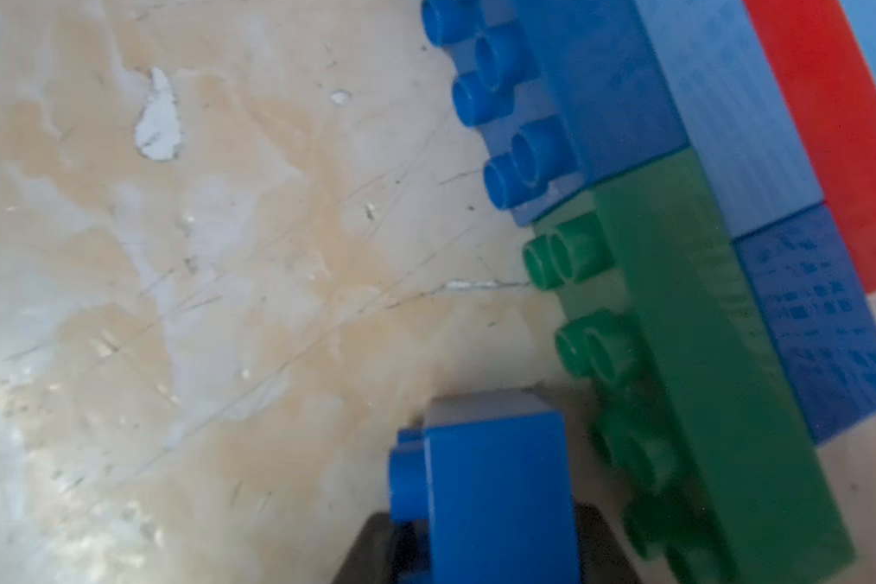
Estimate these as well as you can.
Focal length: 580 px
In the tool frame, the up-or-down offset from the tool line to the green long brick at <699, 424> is 1 in up.
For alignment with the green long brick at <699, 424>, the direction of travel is right.
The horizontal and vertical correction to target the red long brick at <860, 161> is 3 in to the right and 2 in up.
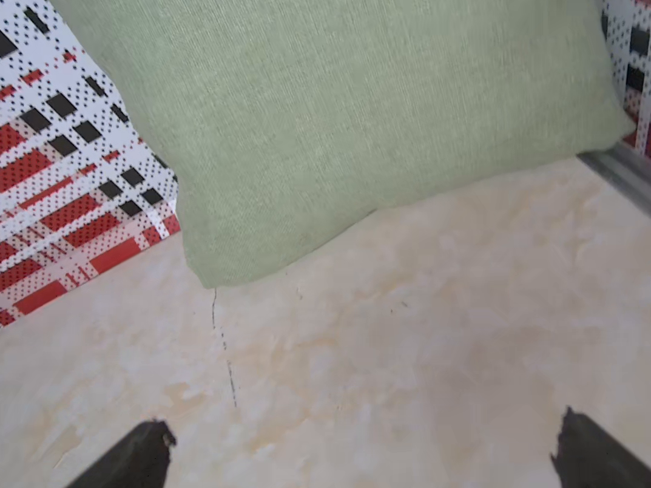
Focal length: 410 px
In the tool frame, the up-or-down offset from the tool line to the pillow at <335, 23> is 3 in up.
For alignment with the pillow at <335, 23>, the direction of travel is left.
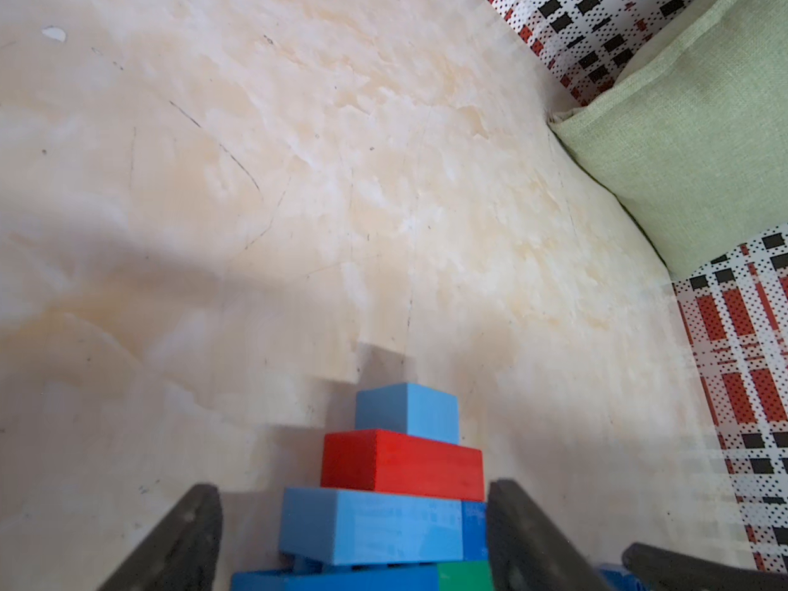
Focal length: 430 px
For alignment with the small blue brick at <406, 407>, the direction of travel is right.
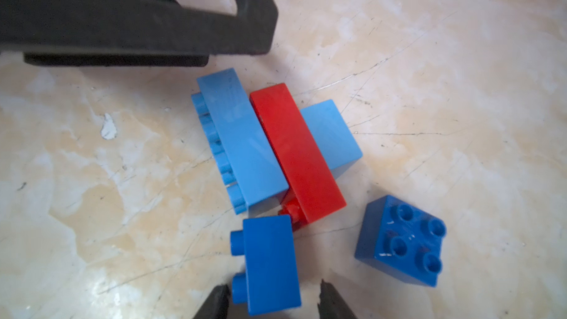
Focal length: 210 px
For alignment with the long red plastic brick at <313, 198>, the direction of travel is right.
